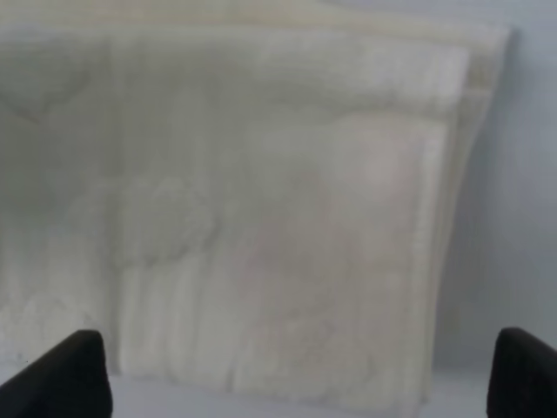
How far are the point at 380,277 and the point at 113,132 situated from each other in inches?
4.08

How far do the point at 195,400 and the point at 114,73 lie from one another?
12.2 centimetres

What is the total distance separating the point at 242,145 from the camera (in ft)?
0.58

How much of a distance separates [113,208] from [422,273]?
110 millimetres

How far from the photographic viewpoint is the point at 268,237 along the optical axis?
0.18m

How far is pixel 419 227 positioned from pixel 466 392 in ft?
0.21

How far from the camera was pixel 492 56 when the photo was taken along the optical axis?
0.536 feet

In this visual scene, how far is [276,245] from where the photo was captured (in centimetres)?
18.4

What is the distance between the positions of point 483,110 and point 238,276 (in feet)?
0.32

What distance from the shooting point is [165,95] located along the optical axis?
0.580ft

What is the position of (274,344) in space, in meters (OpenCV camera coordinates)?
(-0.002, 0.047, 0.188)

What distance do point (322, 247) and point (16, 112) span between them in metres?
0.12

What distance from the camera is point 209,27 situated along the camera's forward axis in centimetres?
17.0

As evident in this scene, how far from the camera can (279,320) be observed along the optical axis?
187 mm

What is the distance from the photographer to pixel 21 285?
7.85 inches

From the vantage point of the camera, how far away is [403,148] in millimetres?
172

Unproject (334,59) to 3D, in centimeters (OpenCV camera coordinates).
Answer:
(1.7, -4.8, 16.8)

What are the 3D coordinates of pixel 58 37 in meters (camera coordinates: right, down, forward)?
(-0.073, -0.057, 0.177)
